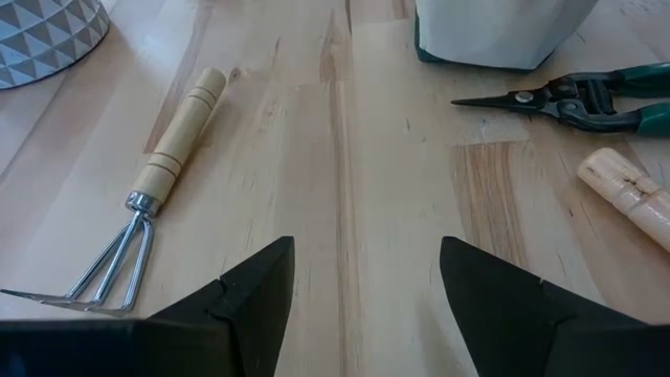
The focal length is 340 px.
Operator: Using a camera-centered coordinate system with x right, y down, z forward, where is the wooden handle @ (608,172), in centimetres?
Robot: [11.4, -0.8, 14.2]
